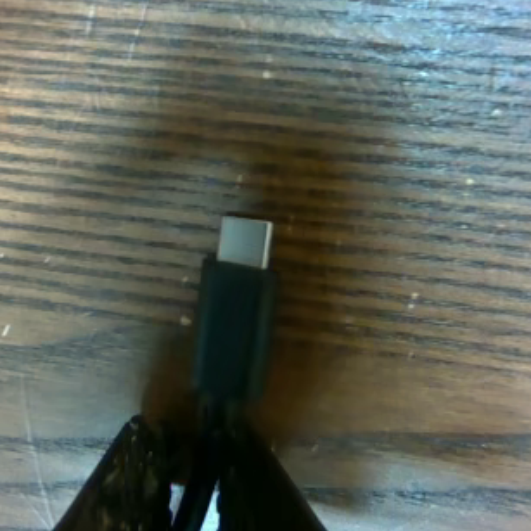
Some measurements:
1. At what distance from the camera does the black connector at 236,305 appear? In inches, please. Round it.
Roughly 3 inches.
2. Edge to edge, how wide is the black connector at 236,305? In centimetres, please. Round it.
Close to 1 centimetre.
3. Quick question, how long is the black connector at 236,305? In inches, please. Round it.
It's about 1 inch long.
